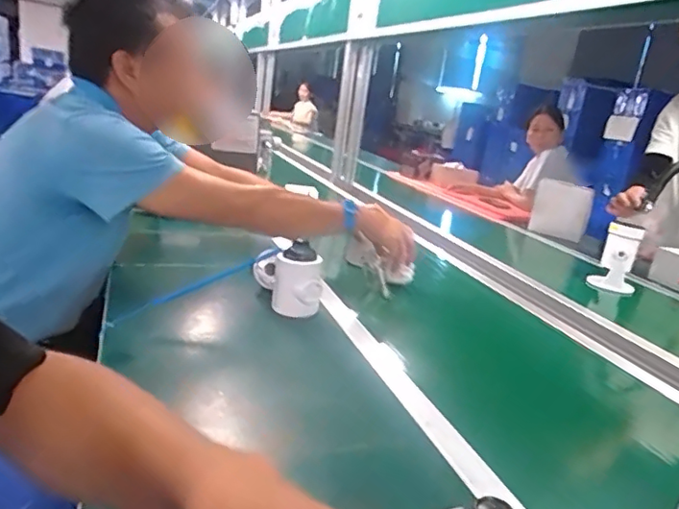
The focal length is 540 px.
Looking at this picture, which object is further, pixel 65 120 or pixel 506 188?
pixel 506 188

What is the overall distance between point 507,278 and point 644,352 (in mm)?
448

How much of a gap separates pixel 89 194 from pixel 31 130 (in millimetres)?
119

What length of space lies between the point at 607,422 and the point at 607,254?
44.6 cm

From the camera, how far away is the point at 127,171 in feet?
2.907

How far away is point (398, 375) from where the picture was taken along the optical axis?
2.404 ft

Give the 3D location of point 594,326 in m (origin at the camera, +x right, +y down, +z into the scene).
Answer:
(0.549, 0.154, 1.107)

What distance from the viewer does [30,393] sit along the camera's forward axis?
338 mm

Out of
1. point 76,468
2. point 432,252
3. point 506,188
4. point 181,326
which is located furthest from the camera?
point 506,188

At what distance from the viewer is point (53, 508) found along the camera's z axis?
2.895 feet

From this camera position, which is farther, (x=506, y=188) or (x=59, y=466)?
(x=506, y=188)

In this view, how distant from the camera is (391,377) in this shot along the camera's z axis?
726 mm

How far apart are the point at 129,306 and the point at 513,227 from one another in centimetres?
168.2

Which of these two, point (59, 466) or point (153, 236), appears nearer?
point (59, 466)

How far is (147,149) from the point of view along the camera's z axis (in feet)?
2.925

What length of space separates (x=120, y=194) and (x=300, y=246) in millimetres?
287

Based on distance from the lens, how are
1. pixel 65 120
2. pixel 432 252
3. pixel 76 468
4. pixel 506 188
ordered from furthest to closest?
pixel 506 188 → pixel 432 252 → pixel 65 120 → pixel 76 468

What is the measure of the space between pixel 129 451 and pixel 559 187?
2.132 m

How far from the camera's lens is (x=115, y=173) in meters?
0.884

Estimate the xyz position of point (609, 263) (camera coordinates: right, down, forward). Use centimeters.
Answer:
(73.0, 2.5, 140.0)

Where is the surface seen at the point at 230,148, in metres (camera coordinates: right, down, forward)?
(-0.296, -0.291, 1.577)

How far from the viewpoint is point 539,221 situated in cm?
229.7

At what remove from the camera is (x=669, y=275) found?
56.83 inches
